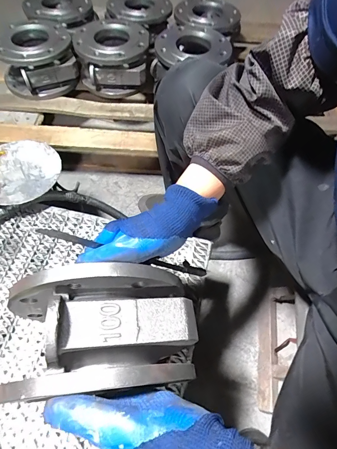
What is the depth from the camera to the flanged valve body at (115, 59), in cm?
88.1
